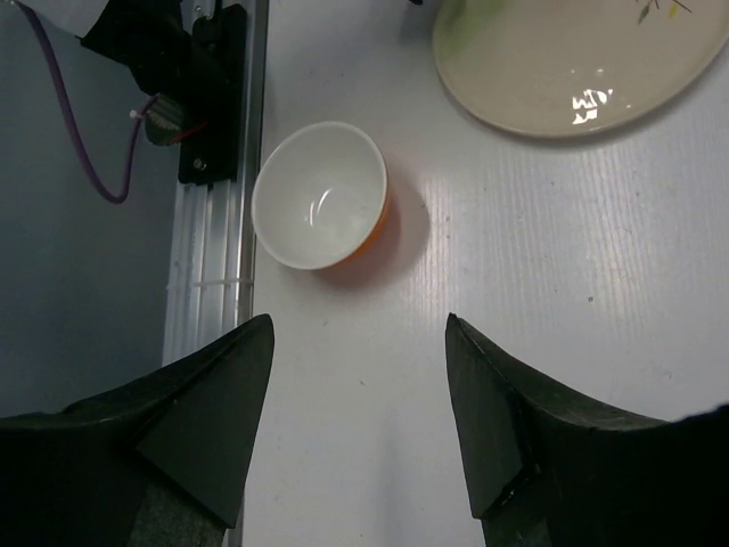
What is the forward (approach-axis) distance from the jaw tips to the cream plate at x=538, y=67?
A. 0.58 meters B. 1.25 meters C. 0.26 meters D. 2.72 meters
C
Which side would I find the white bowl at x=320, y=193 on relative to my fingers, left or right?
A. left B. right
A
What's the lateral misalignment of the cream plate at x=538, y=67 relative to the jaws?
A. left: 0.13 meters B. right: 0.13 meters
B
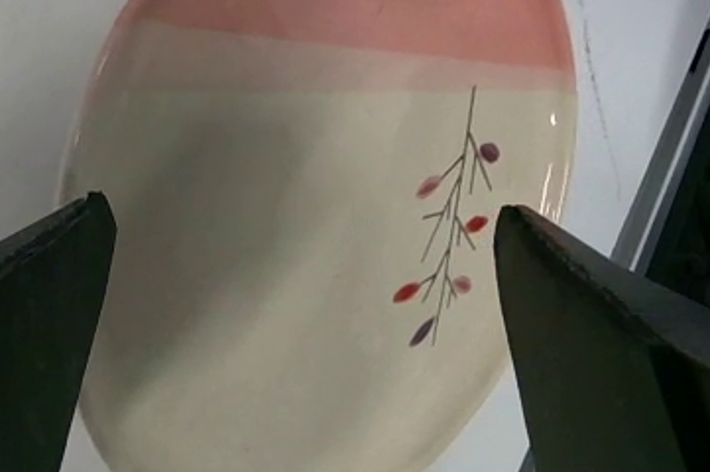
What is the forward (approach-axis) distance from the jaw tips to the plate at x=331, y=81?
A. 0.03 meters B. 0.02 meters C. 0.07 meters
C
